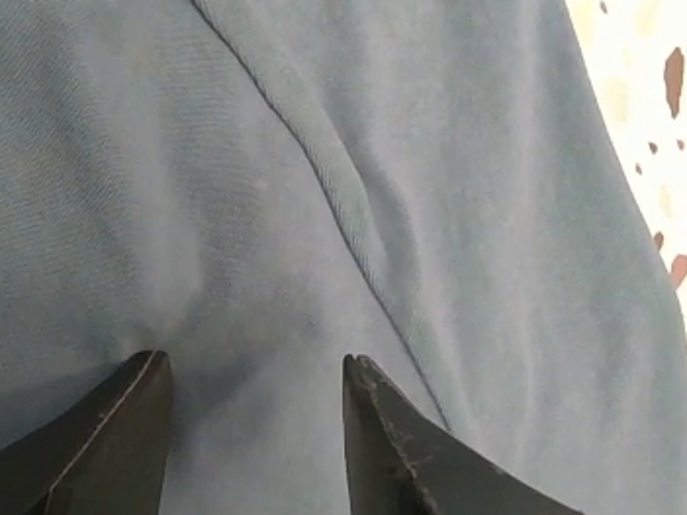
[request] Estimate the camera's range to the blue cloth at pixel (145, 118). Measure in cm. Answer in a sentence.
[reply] The blue cloth at pixel (145, 118) lies at roughly 14.1 cm from the camera.
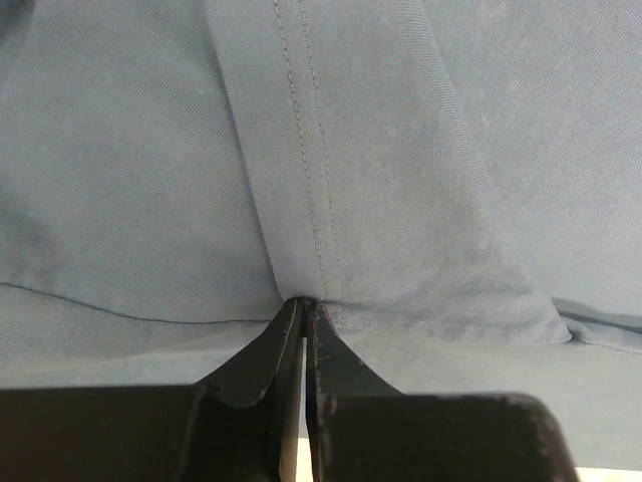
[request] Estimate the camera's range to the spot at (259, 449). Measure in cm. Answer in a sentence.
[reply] The spot at (259, 449) lies at roughly 5.2 cm from the camera.
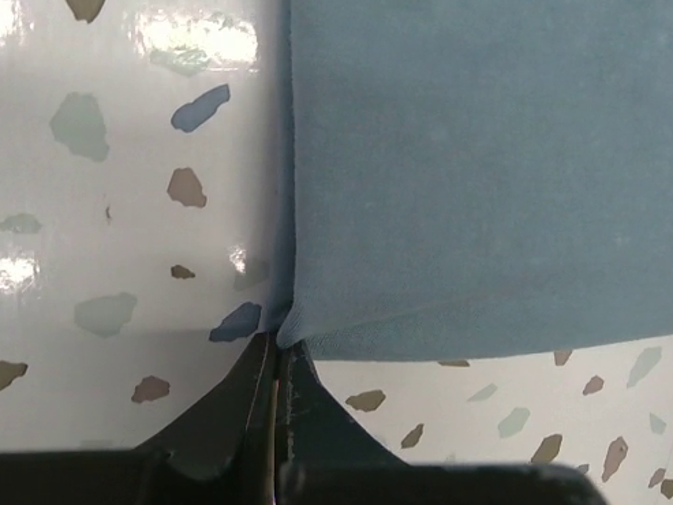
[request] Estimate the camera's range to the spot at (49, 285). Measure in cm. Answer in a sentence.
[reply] The spot at (49, 285) lies at roughly 12.5 cm from the camera.
